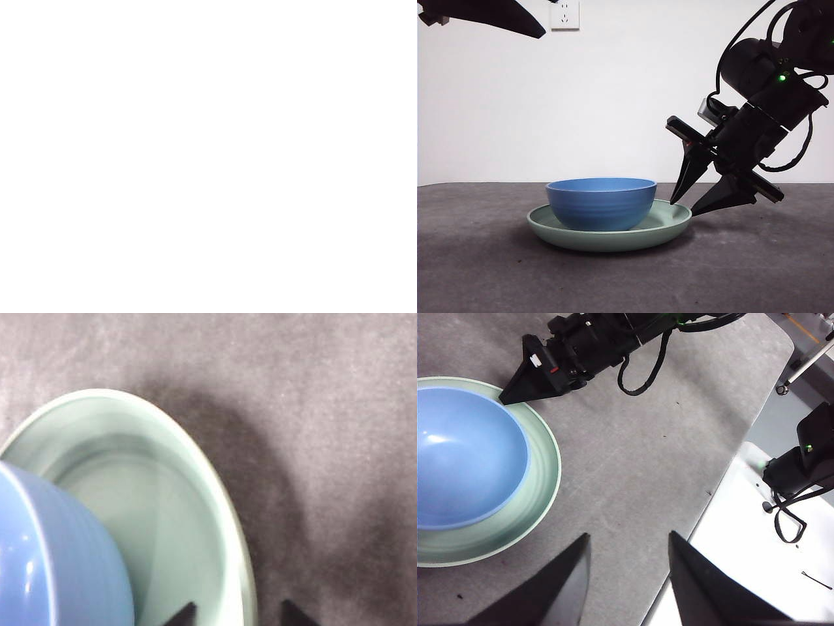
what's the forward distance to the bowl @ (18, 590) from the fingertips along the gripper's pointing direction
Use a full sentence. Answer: Along where the gripper points, the separation between its tips and the bowl @ (18, 590) is 0.063 m.
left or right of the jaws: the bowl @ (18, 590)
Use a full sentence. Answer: To line up with the bowl @ (18, 590), the gripper must shift left.
